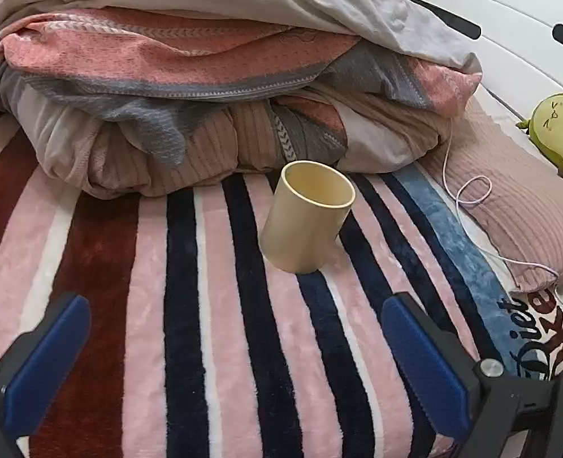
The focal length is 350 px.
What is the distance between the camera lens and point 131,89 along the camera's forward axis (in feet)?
0.943

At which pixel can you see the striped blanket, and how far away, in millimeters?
(182, 320), 291 millimeters

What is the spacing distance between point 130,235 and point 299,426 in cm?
25.2

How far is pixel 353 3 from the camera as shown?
378 millimetres

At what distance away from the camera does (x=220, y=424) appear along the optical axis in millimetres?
236

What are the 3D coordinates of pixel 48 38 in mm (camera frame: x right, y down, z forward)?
(-228, -186, 247)

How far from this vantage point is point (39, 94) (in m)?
0.270

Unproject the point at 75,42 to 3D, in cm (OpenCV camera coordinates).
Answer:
(-19.8, -17.9, 25.7)

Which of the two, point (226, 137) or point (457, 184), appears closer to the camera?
point (226, 137)

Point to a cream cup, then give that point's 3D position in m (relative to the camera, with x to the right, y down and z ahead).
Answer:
(307, 216), at (0.025, -0.012, 0.330)

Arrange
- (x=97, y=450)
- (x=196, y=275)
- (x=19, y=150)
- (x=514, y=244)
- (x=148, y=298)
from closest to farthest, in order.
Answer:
(x=97, y=450) < (x=148, y=298) < (x=196, y=275) < (x=19, y=150) < (x=514, y=244)

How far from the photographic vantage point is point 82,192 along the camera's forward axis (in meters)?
0.363

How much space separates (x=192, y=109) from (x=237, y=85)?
0.204 feet

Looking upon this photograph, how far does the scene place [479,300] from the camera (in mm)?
399

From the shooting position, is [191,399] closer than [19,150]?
Yes

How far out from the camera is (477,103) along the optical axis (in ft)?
2.438

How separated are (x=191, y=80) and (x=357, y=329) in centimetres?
31.4

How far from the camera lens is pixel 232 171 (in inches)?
17.89

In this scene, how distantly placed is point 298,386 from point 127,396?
0.141 m
